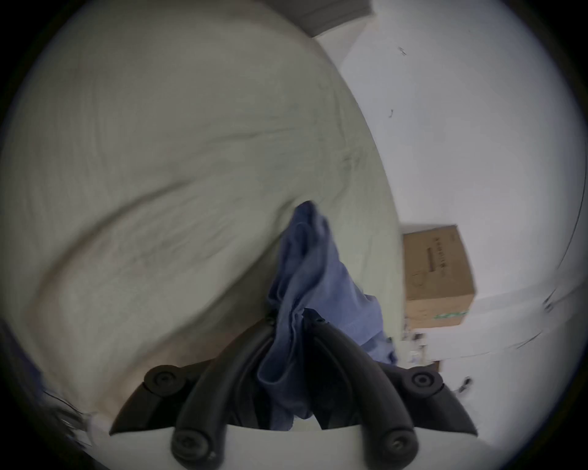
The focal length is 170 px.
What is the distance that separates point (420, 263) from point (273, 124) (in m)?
1.24

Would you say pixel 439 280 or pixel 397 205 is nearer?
pixel 439 280

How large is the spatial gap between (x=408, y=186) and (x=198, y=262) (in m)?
1.27

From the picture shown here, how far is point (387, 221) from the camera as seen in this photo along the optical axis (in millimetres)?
721

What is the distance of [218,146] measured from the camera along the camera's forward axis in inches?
4.43

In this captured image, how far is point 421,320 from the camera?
0.96 meters

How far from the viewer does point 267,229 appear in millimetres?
145

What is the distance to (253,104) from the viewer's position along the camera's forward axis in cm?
14.5

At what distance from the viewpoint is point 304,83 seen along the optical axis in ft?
0.85

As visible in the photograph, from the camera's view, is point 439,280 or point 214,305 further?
point 439,280

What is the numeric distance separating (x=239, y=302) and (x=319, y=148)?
24.5 centimetres

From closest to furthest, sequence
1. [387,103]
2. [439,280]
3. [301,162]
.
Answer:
1. [301,162]
2. [387,103]
3. [439,280]

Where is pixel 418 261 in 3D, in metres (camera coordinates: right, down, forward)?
(0.857, 0.177, 0.996)

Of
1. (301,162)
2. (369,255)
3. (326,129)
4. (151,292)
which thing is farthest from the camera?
(369,255)

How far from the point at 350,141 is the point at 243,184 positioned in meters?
0.42

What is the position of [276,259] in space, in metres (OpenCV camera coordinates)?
(-0.016, 0.021, 0.148)

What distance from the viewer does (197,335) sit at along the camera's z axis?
0.277 feet

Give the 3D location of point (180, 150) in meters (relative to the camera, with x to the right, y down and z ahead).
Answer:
(-0.073, -0.055, 0.088)

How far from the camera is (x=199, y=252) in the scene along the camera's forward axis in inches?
3.78

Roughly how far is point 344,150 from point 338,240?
0.23m

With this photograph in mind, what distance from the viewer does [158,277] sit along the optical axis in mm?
73

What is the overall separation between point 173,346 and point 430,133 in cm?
125.0
